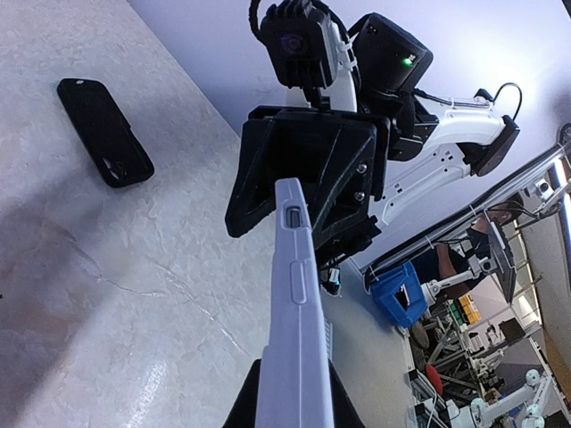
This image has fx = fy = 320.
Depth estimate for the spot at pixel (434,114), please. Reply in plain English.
The estimated depth of the spot at pixel (434,114) from the camera is 31.6 cm.
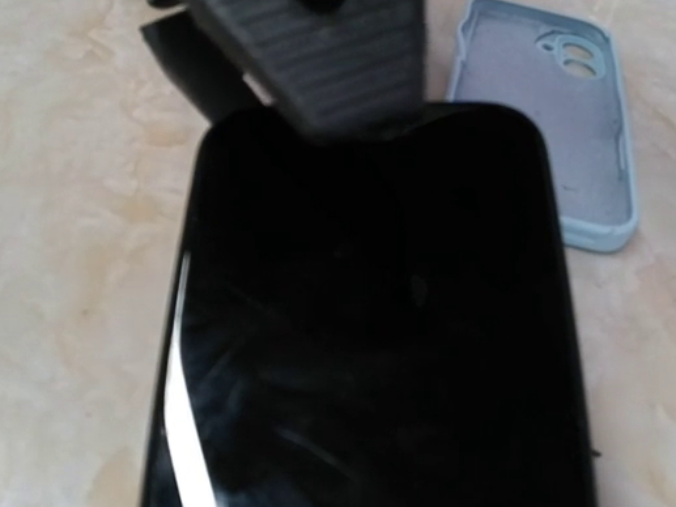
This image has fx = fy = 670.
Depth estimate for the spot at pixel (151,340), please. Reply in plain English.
The estimated depth of the spot at pixel (151,340) from the camera is 18.3 cm.
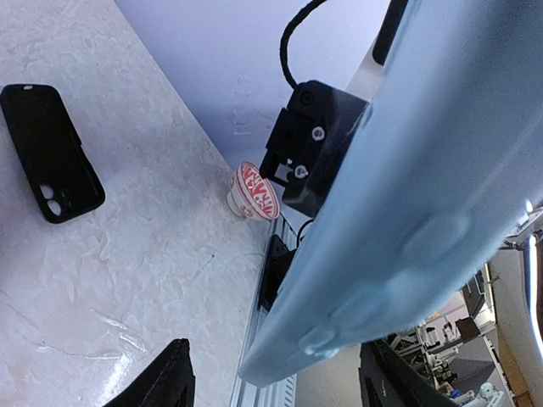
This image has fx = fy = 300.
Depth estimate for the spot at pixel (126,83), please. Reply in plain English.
The estimated depth of the spot at pixel (126,83) from the camera is 40.4 cm.
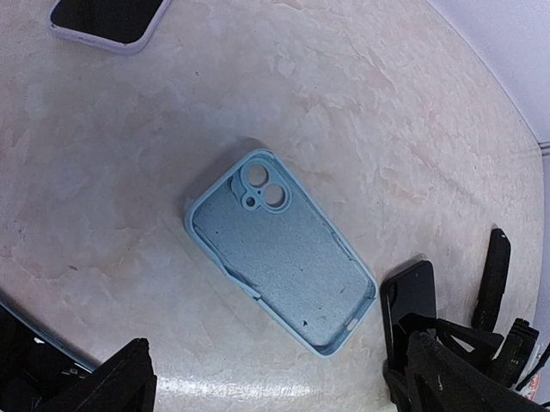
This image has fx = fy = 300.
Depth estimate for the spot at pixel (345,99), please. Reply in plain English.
The estimated depth of the spot at pixel (345,99) from the camera is 24.4 cm.
